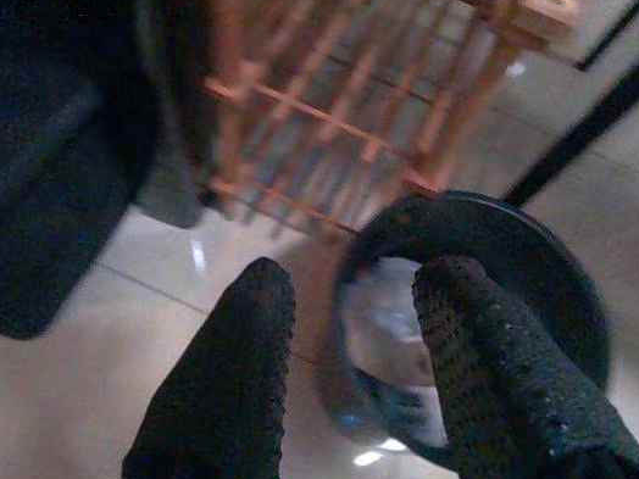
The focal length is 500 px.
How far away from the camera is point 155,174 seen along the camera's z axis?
63.2 centimetres

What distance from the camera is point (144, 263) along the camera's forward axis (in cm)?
65.1

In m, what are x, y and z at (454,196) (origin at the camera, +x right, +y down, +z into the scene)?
(0.131, -0.041, 0.483)

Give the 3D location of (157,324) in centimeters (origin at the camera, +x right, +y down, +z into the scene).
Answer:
(-20.3, 10.7, 62.0)

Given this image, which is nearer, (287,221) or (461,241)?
(461,241)

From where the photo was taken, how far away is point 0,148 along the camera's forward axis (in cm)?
42.9

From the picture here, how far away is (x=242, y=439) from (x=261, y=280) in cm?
3.2

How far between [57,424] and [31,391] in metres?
0.05

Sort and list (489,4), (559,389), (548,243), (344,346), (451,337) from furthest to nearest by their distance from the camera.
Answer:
(548,243) → (344,346) → (489,4) → (451,337) → (559,389)

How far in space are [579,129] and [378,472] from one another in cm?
43.9

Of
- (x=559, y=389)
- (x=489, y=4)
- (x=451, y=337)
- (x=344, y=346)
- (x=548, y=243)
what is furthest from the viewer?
(x=548, y=243)

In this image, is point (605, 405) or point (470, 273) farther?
point (470, 273)

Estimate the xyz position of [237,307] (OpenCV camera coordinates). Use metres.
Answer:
(-0.013, 0.011, 0.078)

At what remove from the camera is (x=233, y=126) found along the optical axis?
0.50m

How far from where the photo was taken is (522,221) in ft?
1.60

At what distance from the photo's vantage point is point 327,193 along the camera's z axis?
2.393ft

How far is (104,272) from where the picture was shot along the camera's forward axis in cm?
63.6

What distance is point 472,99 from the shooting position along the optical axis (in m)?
0.37

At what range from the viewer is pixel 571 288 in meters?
0.48

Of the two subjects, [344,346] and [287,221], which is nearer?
[344,346]

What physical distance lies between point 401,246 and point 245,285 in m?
0.45

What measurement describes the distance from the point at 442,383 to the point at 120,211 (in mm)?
609

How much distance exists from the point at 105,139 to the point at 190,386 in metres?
0.51
